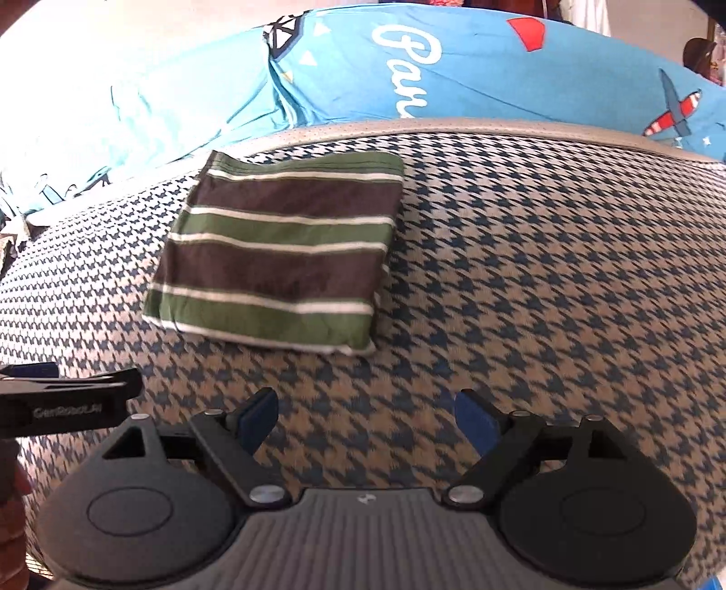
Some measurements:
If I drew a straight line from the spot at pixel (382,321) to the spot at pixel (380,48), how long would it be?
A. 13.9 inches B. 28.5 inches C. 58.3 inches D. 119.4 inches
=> A
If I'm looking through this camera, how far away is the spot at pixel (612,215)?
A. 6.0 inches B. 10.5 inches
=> B
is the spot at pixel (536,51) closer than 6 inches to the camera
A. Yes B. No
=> B
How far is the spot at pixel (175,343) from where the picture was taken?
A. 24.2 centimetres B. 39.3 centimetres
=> A
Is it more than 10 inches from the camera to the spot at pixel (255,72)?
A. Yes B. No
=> A
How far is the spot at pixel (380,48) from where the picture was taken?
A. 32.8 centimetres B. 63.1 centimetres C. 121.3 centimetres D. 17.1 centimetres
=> A
